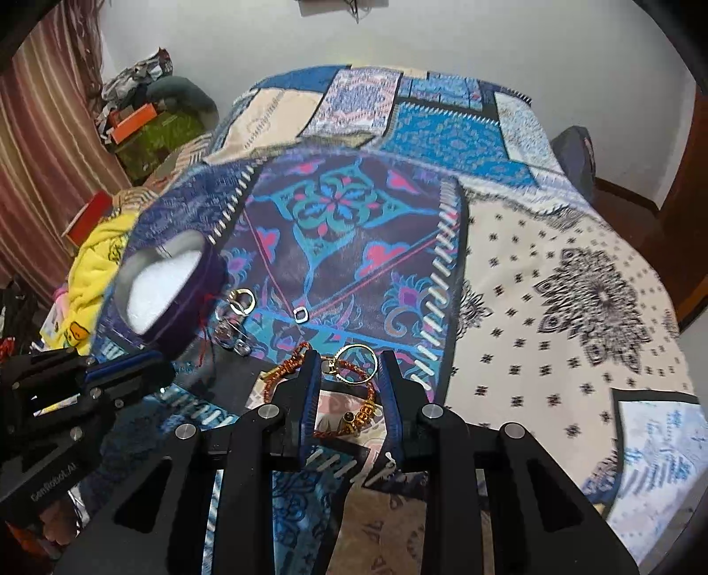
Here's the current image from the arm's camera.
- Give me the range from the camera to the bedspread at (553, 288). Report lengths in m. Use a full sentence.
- The distance from the camera to the bedspread at (553, 288) is 0.142 m.
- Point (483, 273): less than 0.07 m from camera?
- no
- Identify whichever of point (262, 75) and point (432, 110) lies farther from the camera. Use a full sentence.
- For point (262, 75) versus point (432, 110), the deeper object is point (262, 75).
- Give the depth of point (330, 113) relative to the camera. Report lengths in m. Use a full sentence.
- Measured from the camera, point (330, 113) is 0.493 m away.
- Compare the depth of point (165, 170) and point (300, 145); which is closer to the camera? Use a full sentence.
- In the depth comparison of point (165, 170) and point (300, 145), the closer one is point (300, 145).
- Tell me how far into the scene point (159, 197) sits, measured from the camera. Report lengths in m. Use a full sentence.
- The distance from the camera to point (159, 197) is 0.297 m.
